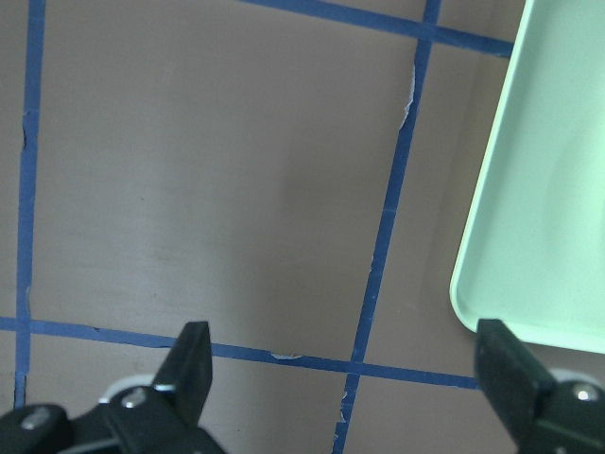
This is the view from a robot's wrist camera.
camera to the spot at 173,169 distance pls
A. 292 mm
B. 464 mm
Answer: A. 292 mm
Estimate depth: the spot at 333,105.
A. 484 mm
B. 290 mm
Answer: B. 290 mm
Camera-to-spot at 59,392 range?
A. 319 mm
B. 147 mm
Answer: A. 319 mm
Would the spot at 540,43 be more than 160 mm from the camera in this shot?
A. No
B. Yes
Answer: B. Yes
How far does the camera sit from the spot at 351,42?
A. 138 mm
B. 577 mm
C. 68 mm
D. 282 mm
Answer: D. 282 mm
